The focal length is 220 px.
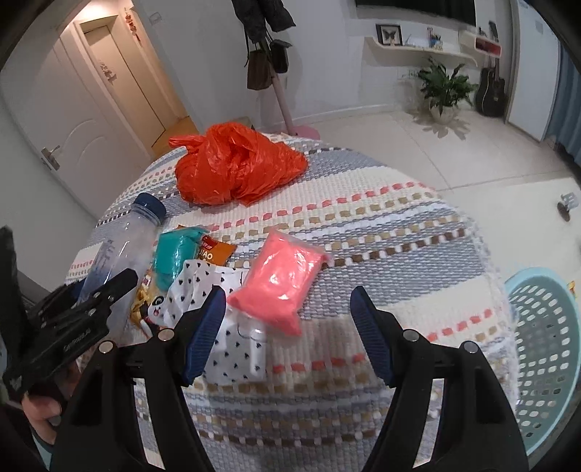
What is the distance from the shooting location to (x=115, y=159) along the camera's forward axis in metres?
1.389

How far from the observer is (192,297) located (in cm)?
13.2

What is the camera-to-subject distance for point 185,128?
2.287 meters

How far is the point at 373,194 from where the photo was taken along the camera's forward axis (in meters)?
0.178

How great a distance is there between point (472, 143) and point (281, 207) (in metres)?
1.745

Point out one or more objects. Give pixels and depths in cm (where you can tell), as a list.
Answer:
- light blue slotted basket (544, 326)
- pink packet (283, 279): 13.0 cm
- white heart-patterned bag (225, 326)
- bottle (120, 250): 15.9 cm

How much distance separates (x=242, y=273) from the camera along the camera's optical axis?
0.164 metres

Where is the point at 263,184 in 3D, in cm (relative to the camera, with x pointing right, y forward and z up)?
(-2.3, 18.8, 4.4)

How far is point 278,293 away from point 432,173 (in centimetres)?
132.1

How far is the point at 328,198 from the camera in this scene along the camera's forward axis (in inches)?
7.42

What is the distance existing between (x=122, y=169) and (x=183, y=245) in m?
2.003

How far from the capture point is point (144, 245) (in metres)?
0.182

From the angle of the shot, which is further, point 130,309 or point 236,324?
point 130,309

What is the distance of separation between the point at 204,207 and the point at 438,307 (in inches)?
8.96

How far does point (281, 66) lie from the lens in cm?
100.9

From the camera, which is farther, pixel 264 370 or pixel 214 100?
pixel 214 100

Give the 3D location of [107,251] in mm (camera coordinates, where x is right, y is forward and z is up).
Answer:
(-171, 157, -14)

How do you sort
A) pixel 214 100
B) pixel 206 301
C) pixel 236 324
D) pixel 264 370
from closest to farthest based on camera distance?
pixel 206 301 → pixel 264 370 → pixel 236 324 → pixel 214 100
